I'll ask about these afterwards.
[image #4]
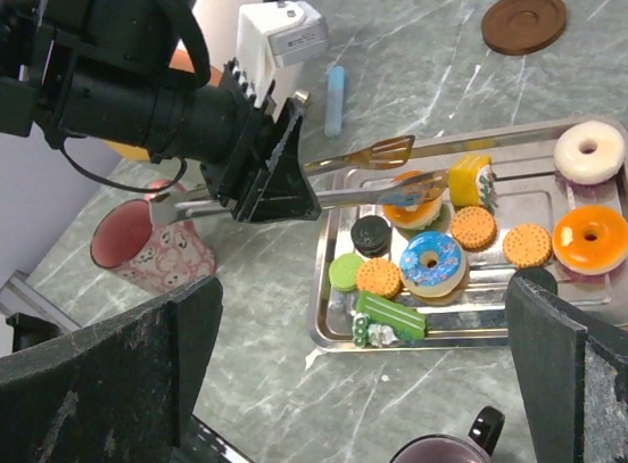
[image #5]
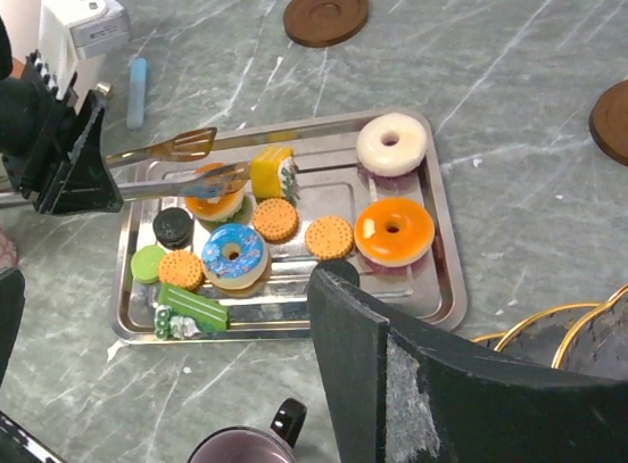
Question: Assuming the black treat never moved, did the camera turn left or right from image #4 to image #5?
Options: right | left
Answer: right

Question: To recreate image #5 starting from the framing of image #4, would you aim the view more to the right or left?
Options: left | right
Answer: right

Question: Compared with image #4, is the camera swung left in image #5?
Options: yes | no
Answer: no

